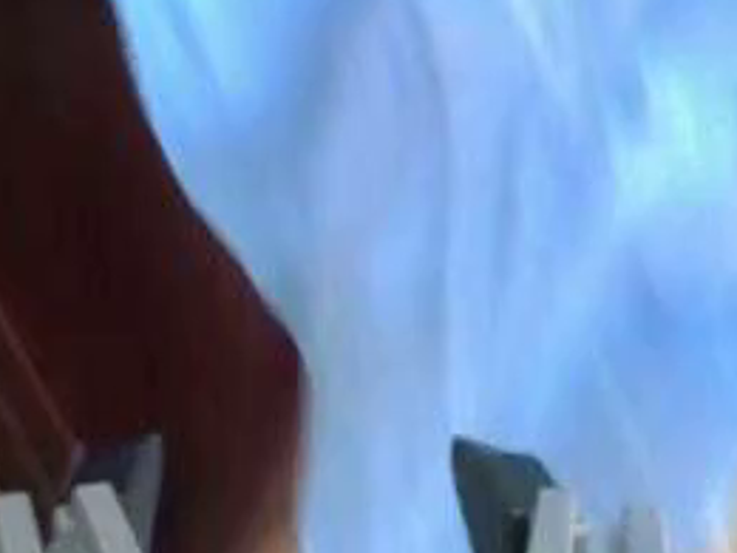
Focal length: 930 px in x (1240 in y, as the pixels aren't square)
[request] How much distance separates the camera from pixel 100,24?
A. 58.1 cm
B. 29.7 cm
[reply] A.
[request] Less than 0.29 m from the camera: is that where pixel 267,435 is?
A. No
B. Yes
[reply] A.
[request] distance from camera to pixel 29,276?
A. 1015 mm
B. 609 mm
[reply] B.
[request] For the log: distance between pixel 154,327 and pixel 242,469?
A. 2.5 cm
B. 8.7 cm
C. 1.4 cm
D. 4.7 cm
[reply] B.
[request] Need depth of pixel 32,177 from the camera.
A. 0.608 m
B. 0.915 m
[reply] A.
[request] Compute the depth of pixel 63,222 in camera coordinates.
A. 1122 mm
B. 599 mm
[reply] B.
